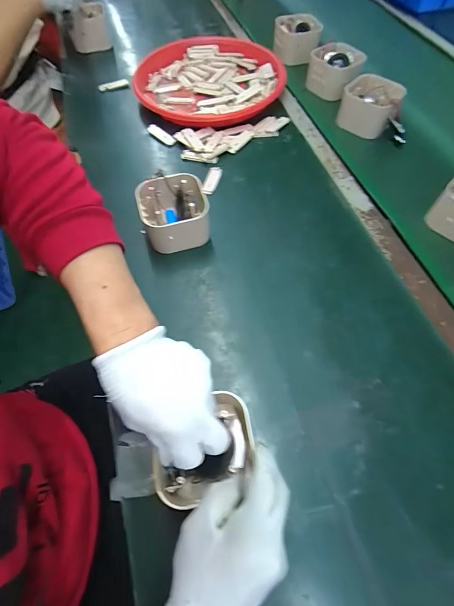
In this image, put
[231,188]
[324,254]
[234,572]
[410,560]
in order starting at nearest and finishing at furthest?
[234,572] → [410,560] → [324,254] → [231,188]

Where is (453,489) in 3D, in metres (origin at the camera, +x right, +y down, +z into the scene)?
(0.220, 0.181, 0.299)

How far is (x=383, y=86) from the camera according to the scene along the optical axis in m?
0.544

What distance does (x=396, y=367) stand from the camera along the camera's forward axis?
35.2cm

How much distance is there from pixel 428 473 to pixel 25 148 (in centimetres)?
46.9

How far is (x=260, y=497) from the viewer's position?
0.232m

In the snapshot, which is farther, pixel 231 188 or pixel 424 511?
pixel 231 188

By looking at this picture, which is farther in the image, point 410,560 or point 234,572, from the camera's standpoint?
point 410,560

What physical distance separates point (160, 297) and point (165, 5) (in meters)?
0.878

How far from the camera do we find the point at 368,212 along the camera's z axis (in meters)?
0.471

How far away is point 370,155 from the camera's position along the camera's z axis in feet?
1.951

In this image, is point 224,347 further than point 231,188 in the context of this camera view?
No

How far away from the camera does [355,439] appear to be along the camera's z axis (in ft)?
1.060

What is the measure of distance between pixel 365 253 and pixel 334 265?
0.174 feet

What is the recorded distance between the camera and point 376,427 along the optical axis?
1.074ft

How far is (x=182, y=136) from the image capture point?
54.6 centimetres

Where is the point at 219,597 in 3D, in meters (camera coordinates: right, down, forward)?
(-0.005, 0.193, 0.201)

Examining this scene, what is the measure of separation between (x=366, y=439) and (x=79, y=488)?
0.338 meters

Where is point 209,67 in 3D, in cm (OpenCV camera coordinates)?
(-3.7, -50.4, 65.6)

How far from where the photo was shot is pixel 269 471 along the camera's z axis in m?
0.246

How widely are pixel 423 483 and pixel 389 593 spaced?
0.321 ft

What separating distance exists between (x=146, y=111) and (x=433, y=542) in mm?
742

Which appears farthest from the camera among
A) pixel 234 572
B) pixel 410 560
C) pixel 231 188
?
pixel 231 188
